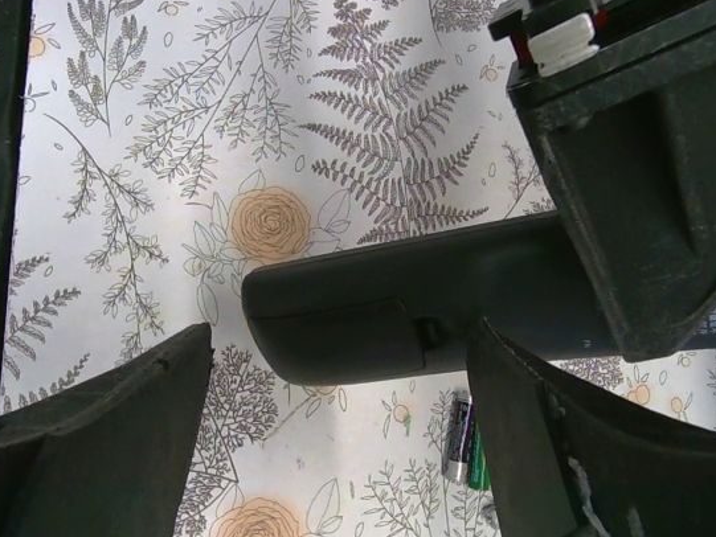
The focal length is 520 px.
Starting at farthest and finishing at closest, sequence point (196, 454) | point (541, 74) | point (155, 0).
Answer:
1. point (155, 0)
2. point (196, 454)
3. point (541, 74)

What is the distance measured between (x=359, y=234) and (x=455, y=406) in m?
0.100

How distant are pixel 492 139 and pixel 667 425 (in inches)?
9.43

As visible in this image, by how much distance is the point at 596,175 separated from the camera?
0.109 metres

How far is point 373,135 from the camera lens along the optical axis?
0.908ft

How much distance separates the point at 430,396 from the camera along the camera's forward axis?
0.262 m

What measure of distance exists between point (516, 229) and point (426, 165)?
14.4cm

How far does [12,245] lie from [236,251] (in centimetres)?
9.7

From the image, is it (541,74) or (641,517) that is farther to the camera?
(541,74)

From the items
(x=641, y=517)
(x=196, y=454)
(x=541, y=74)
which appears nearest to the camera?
(x=641, y=517)

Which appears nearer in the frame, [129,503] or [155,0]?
[129,503]

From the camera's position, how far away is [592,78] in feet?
0.296

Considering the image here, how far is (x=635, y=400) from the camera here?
29.5 cm

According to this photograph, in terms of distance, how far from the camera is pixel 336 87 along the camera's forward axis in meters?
0.275

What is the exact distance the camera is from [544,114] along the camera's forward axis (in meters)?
0.095

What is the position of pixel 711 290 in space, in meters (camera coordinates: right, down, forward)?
(0.083, 0.005, 0.123)

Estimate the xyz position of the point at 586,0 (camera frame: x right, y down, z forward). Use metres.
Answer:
(0.034, -0.040, 0.077)

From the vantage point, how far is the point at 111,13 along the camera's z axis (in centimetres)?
24.9

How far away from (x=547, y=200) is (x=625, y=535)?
0.836 feet

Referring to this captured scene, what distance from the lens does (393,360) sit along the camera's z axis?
160mm

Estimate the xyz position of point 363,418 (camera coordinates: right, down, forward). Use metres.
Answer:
(0.002, 0.073, 0.251)

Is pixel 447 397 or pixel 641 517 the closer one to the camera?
pixel 641 517

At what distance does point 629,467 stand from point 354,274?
0.101 metres
